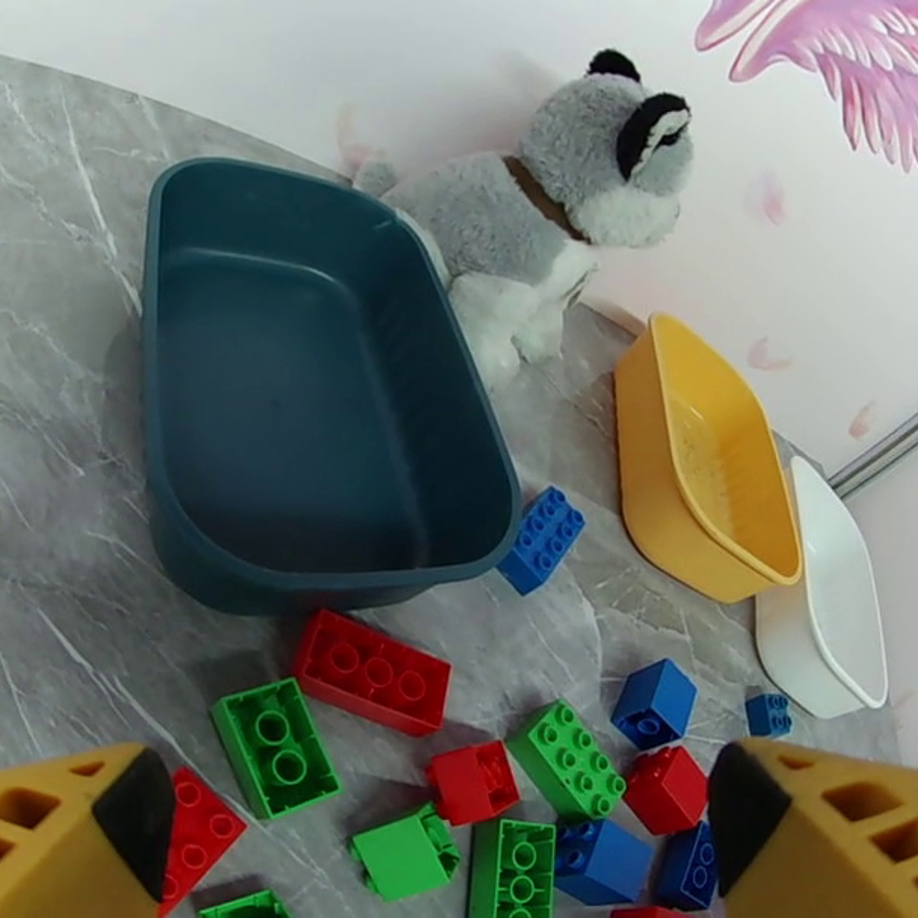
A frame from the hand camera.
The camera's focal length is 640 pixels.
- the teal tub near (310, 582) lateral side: left
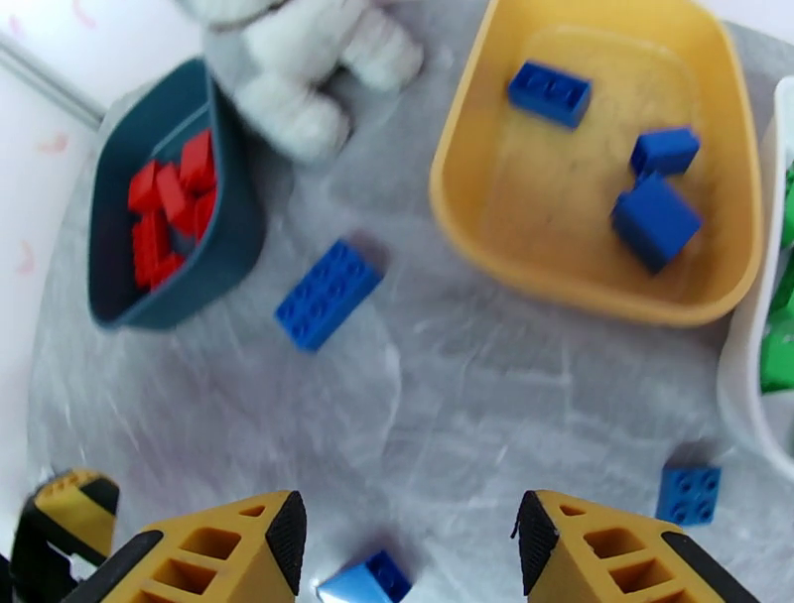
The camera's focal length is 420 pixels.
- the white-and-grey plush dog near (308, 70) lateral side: left
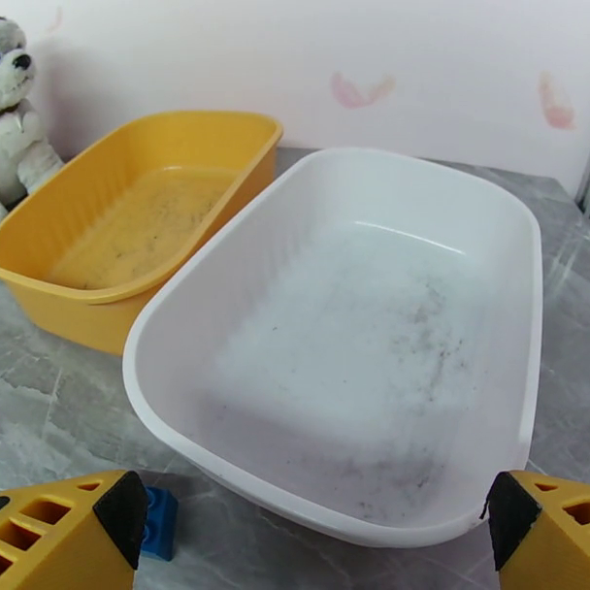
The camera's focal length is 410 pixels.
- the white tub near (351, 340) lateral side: right
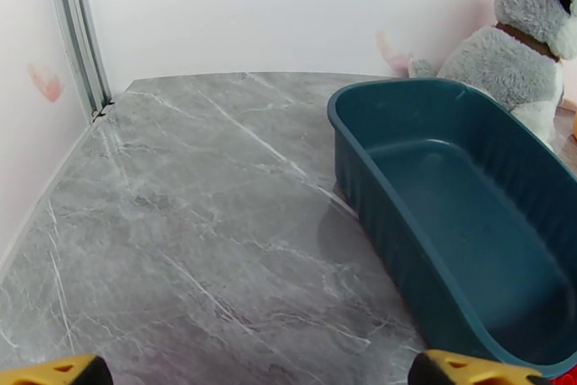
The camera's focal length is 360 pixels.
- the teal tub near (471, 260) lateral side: right
